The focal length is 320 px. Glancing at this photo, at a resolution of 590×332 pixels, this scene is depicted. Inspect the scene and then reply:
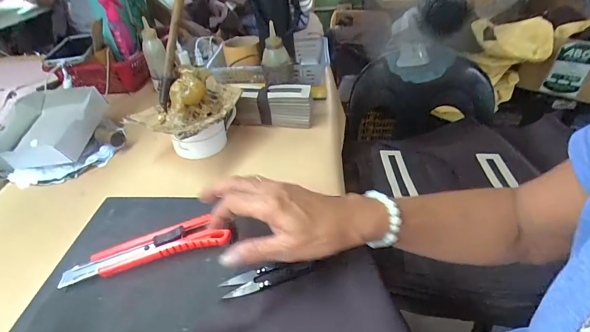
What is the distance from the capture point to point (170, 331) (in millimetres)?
271

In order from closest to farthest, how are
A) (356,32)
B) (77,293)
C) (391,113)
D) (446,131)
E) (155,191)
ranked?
(77,293) < (155,191) < (446,131) < (391,113) < (356,32)

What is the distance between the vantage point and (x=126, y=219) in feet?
1.22

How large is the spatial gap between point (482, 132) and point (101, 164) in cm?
75.5

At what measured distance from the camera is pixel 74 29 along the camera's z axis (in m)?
1.89

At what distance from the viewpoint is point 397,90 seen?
0.87 m

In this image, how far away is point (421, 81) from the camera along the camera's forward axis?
0.86 meters

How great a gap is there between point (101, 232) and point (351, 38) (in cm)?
143.6

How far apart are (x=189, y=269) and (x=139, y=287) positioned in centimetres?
4.6

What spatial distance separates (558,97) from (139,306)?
1.76 metres

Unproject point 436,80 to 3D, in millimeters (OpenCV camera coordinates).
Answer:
(370, -224, 842)

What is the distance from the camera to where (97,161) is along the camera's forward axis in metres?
0.49

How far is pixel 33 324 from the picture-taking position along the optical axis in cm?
27.8

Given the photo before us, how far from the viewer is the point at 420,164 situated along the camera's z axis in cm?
67.1

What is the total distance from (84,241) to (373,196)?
1.019 ft

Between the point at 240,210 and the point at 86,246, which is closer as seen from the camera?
the point at 240,210

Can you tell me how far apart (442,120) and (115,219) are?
81.3 cm

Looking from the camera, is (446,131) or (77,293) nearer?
(77,293)

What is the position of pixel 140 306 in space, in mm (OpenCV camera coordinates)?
(-138, 126, 288)

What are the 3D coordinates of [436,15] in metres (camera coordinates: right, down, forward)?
(0.281, -0.299, 0.642)

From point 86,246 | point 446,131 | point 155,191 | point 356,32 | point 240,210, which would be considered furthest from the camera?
point 356,32

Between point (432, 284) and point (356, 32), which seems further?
point (356, 32)

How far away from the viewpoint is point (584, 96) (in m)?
1.39
